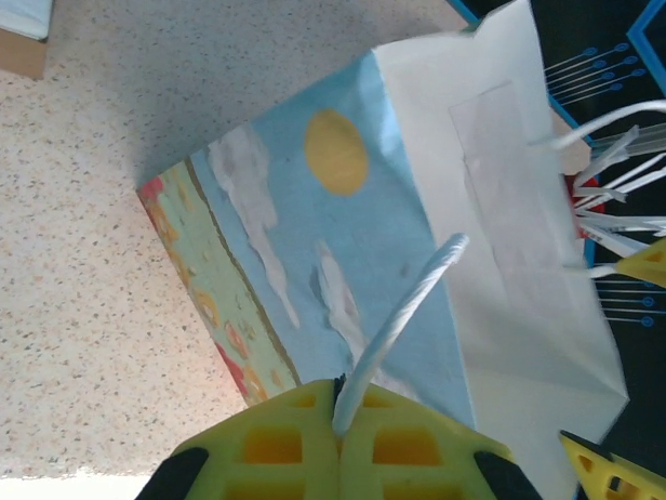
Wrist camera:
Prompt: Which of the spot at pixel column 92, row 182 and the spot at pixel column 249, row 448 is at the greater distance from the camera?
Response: the spot at pixel column 92, row 182

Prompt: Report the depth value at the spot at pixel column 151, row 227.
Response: 0.338 m, roughly.

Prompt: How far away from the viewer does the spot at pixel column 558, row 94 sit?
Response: Maybe 0.788 m.

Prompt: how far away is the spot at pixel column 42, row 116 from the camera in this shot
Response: 0.297 m, roughly.

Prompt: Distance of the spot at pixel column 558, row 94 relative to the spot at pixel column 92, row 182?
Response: Roughly 0.809 m.

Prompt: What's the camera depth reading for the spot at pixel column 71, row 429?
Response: The spot at pixel column 71, row 429 sits about 0.298 m away.

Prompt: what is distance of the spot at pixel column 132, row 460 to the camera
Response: About 0.320 m from the camera.

